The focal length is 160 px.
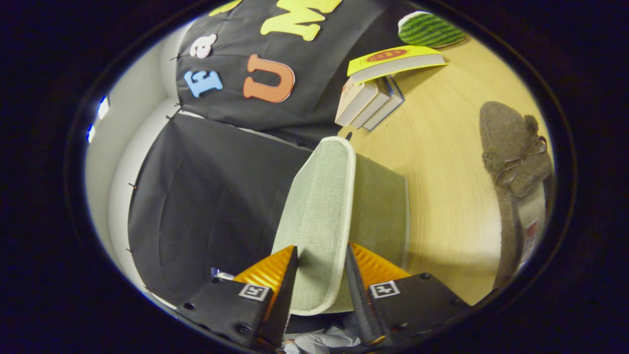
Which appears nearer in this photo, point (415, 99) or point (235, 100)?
point (415, 99)

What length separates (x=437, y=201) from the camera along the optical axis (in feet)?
0.619

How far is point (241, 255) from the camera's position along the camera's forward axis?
84.5cm

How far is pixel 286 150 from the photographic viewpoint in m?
1.019

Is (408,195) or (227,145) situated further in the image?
(227,145)

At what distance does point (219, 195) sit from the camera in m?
0.871

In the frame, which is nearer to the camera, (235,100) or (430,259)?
(430,259)

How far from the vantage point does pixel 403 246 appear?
197 millimetres

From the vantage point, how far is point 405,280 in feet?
0.203

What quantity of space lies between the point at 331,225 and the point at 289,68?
799mm

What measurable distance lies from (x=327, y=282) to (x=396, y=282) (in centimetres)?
6.7

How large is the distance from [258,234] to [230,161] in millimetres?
564

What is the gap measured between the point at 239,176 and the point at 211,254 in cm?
63.0

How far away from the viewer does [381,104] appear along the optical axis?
362 mm

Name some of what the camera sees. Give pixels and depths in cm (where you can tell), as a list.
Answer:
- bow (511, 163)
- storage box (319, 217): 14.6 cm

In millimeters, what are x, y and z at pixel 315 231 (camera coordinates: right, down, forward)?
(-4, 50, 140)

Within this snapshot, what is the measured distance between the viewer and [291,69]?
1.840 ft

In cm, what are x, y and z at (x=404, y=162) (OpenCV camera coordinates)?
(16.8, -4.7, 29.2)
